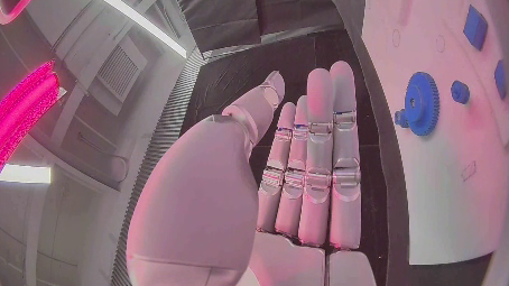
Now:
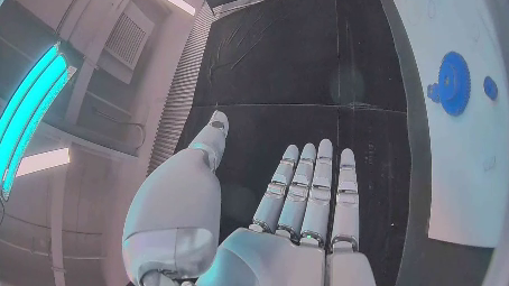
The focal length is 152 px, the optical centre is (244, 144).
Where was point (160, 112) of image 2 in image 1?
[145, 149]
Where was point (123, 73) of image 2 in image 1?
[113, 104]
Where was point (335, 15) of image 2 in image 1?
[315, 60]
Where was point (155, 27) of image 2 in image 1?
[147, 64]
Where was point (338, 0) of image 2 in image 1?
[317, 46]
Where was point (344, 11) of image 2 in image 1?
[323, 56]
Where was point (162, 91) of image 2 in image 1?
[148, 128]
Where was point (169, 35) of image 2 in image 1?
[160, 74]
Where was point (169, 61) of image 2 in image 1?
[158, 99]
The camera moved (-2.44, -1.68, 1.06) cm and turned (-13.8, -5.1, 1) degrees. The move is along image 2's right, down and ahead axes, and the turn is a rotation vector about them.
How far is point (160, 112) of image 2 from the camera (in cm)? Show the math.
Match in image 1: (145, 149)
Lens distortion: too large to triangulate
Depth ≈ 124.5 cm
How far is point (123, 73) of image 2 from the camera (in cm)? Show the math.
Match in image 1: (113, 104)
Lens distortion: too large to triangulate
Depth ≈ 130.2 cm
